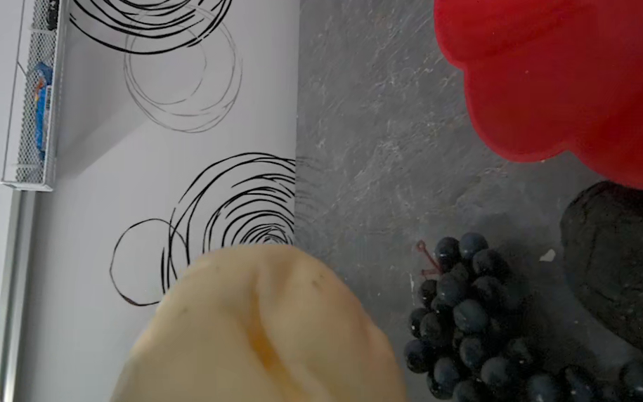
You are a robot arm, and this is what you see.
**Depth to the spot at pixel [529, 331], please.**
Roughly 29.9 centimetres

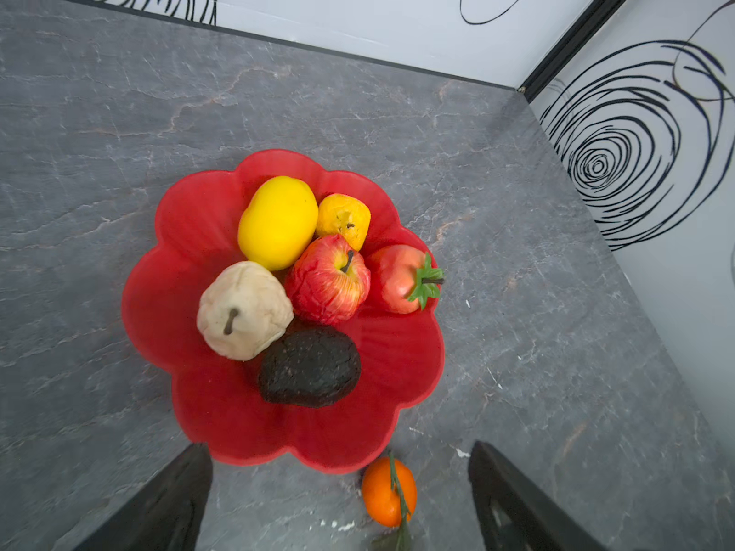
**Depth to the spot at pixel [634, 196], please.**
Roughly 57.2 centimetres

